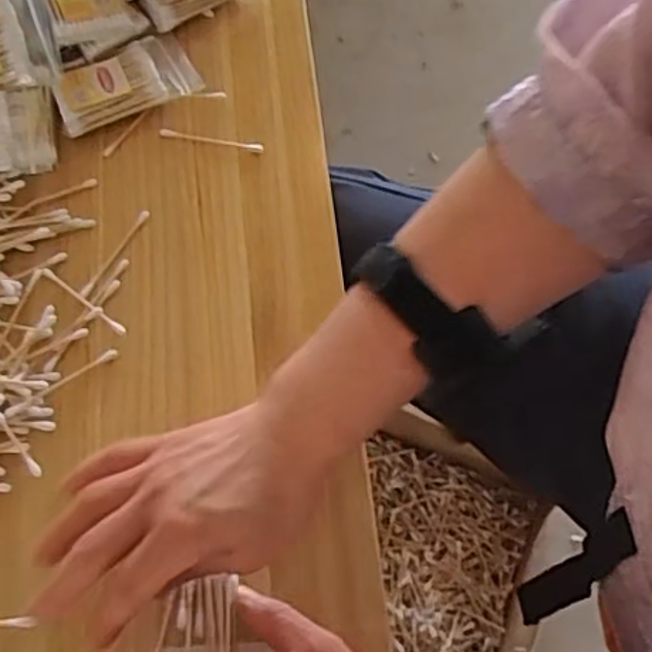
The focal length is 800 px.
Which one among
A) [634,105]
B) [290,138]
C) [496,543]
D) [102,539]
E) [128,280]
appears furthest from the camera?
[496,543]

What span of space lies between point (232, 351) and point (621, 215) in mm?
243

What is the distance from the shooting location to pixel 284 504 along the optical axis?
0.375 m

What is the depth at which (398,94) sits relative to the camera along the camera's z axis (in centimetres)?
115.6

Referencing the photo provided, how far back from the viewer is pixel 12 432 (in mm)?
451

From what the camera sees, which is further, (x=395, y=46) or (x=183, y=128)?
(x=395, y=46)

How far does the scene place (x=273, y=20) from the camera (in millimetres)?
591

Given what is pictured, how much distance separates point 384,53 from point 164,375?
0.860m

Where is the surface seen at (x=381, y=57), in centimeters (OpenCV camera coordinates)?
(8.3, -40.2, 119.1)

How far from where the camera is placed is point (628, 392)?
31.3cm

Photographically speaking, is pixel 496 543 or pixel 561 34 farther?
pixel 496 543

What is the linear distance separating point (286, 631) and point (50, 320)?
224mm

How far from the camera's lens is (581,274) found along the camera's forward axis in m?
0.352

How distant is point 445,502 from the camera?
3.032 feet

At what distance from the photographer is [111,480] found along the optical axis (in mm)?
398

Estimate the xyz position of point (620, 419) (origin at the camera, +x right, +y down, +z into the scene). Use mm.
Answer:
(113, 36, 318)

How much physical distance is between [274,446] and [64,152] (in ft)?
0.902

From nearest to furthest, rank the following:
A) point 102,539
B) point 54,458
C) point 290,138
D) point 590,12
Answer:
1. point 590,12
2. point 102,539
3. point 54,458
4. point 290,138

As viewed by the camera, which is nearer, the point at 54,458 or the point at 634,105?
the point at 634,105

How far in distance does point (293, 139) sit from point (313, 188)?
0.142 ft

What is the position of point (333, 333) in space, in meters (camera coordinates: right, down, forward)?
(0.003, 0.003, 0.380)

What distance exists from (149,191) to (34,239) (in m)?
0.080

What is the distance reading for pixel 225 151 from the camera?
1.765 ft
